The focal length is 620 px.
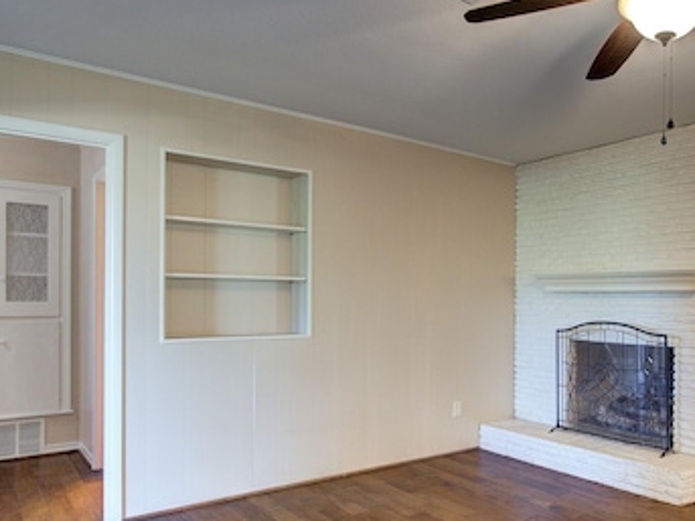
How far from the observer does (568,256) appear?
4733 mm

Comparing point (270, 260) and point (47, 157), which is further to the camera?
point (47, 157)

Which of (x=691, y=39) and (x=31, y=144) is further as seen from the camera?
(x=31, y=144)

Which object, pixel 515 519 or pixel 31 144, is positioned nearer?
pixel 515 519

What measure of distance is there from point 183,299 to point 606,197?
9.93ft

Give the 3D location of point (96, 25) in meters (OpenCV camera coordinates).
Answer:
(-1.07, -1.02, 2.99)

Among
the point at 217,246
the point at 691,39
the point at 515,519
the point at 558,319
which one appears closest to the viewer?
the point at 691,39

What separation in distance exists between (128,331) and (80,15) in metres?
1.58

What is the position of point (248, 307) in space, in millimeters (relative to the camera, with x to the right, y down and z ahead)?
(-619, 309, 4149)

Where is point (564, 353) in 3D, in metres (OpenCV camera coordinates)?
(1.73, 0.74, 4.72)

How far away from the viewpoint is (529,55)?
292cm

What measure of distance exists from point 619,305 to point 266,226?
2.55m

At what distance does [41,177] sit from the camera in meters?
5.32

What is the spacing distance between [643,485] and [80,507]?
11.1ft

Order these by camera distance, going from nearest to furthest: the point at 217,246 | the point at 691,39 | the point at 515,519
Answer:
1. the point at 691,39
2. the point at 515,519
3. the point at 217,246

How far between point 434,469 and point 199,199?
2.41 meters

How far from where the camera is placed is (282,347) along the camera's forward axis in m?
4.04

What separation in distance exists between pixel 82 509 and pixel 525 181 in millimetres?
3954

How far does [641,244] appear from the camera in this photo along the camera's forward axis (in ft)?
13.6

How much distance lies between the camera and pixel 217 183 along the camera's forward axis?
13.4 feet

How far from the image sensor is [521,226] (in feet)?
17.0

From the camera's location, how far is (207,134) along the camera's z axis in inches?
152

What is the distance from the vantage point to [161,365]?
365cm
